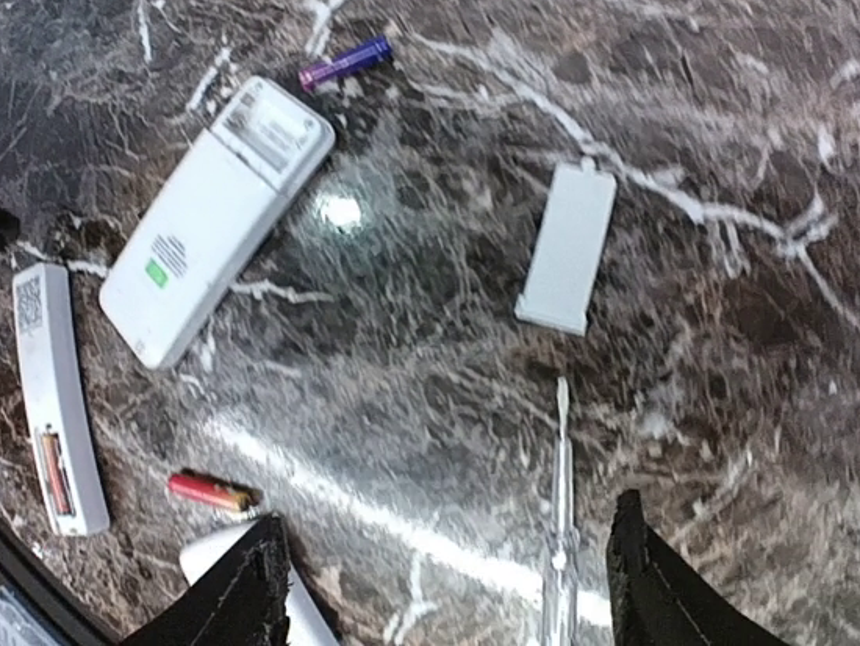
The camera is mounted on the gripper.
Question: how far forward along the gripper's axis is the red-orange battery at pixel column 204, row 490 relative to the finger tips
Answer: 0.086 m

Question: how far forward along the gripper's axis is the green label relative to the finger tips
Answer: 0.135 m

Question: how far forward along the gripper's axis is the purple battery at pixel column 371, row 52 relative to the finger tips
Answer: 0.177 m

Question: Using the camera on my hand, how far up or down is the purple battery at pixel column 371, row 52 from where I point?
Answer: Up: 0.079 m

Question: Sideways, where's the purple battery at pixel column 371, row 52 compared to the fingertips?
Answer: Left: 0.033 m

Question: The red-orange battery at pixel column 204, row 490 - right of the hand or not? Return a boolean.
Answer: False

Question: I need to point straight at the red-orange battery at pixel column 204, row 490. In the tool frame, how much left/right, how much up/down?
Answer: Left: 0.109 m, then down: 0.092 m

